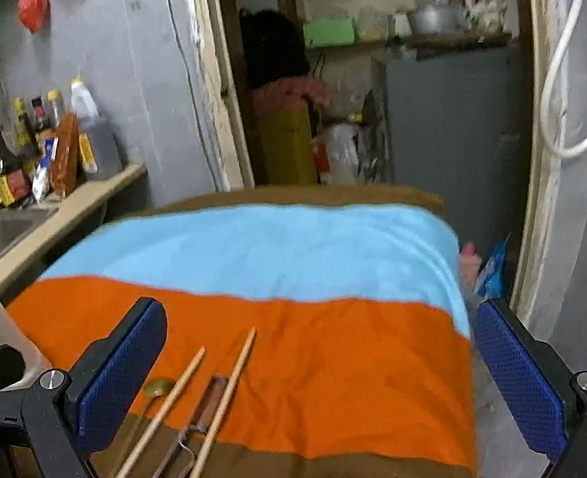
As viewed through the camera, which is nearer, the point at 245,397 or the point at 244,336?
the point at 245,397

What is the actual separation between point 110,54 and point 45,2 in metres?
0.279

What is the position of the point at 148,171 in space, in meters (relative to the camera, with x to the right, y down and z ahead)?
(-0.368, -0.161, 0.869)

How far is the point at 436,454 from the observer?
0.656ft

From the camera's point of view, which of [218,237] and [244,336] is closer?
[244,336]

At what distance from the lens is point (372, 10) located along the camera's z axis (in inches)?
65.86

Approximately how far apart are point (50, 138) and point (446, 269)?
3.199ft

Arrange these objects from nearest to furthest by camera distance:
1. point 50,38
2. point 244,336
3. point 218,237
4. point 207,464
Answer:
point 207,464, point 244,336, point 218,237, point 50,38

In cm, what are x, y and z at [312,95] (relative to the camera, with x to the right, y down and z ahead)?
(8.9, -69.5, 169.6)

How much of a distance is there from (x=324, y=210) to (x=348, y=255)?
0.089 metres

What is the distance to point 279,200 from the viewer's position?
0.492m

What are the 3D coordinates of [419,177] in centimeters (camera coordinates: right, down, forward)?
(39.8, -19.0, 111.0)

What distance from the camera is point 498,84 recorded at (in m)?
0.908

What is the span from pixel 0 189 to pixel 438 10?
1522 mm

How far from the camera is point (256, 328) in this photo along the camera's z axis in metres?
0.326

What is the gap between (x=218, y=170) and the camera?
2.736 feet

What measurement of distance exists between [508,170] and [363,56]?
3.615ft

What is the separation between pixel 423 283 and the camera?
34.5cm

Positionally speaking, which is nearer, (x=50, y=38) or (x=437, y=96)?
(x=50, y=38)

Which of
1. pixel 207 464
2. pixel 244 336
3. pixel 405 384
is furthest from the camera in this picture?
pixel 244 336

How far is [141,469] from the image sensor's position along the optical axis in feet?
0.679

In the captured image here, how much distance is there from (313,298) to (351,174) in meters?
1.421

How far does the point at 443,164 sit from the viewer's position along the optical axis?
107.2 cm
